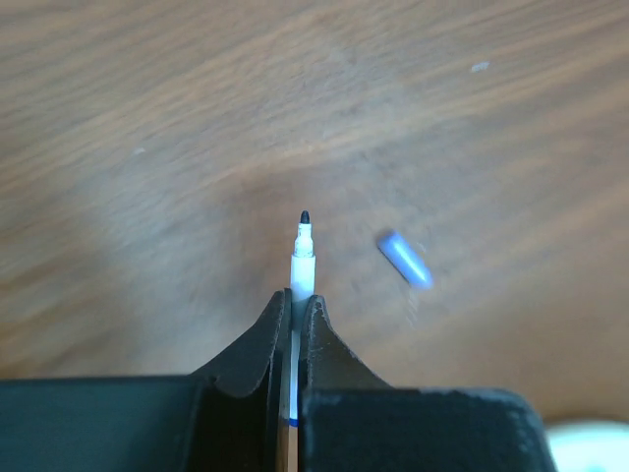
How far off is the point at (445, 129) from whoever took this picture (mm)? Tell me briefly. Estimated at 204 millimeters.
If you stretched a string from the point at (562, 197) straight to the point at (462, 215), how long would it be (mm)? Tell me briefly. Just about 60 millimeters.
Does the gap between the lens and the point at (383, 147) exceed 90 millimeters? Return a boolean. True
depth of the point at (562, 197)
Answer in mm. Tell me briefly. The depth is 215 millimeters.
